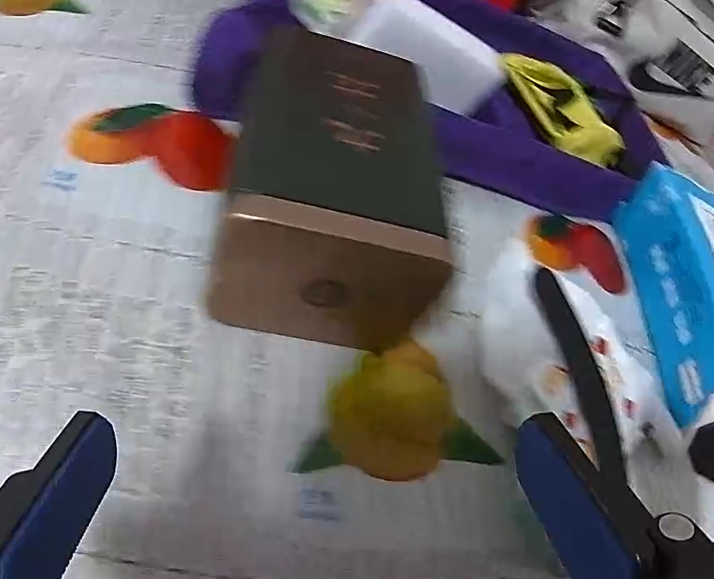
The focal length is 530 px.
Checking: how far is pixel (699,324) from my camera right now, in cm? 24.5
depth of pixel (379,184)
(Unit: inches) 6.9
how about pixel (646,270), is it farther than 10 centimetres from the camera Yes.
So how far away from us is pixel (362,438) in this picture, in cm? 19.1
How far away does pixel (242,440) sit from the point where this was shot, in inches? 6.8
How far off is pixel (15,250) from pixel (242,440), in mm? 117
